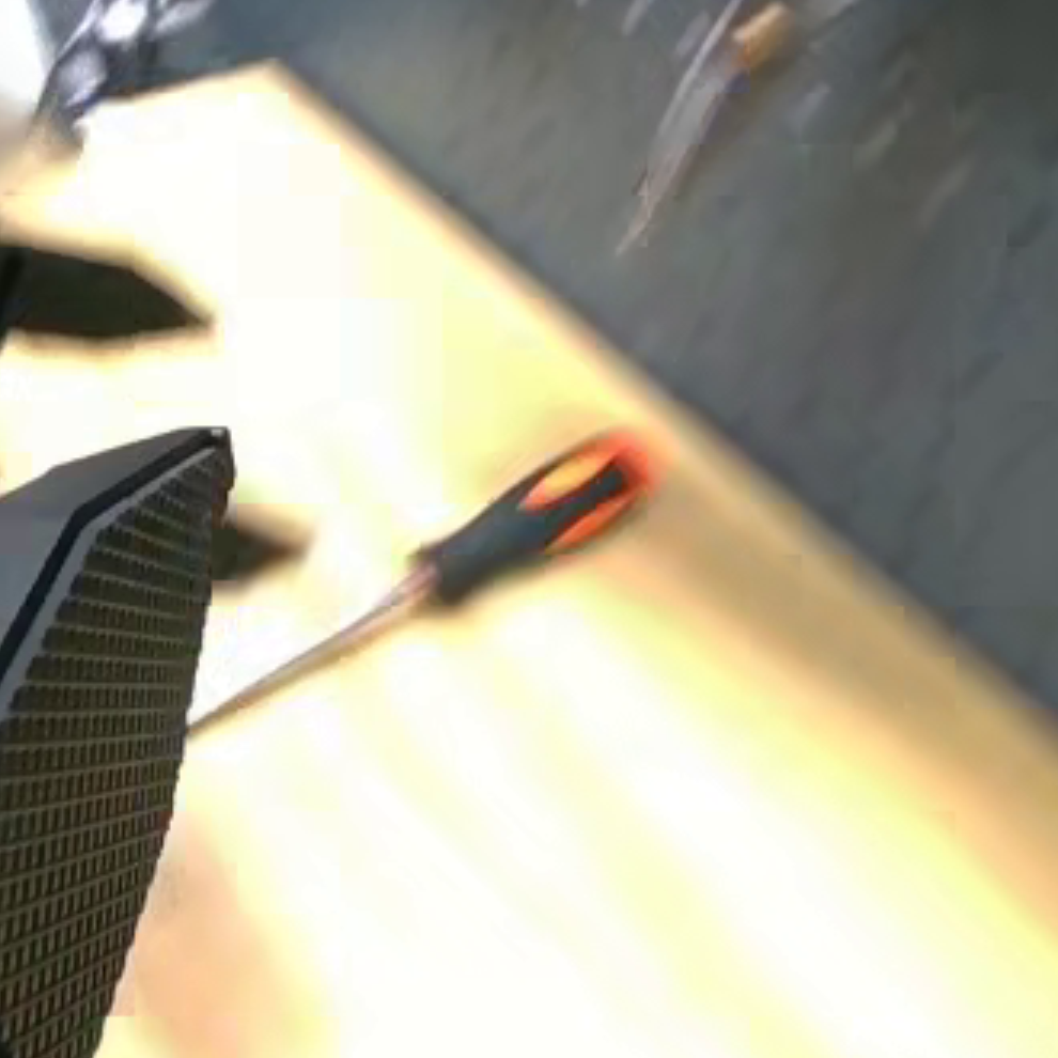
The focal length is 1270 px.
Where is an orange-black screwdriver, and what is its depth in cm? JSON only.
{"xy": [585, 492], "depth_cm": 38.9}
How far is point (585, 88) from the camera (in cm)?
41.4
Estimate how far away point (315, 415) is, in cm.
43.3
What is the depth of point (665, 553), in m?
0.383
